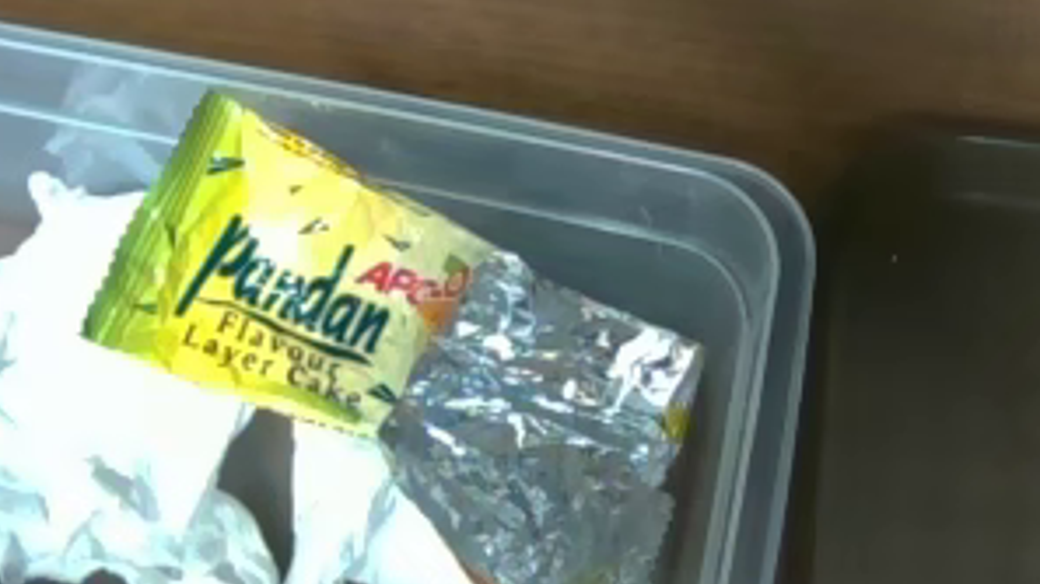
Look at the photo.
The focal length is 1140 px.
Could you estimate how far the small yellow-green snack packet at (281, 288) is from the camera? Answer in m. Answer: 0.241m.
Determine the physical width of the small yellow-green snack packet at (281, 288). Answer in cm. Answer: 6.4cm wide.
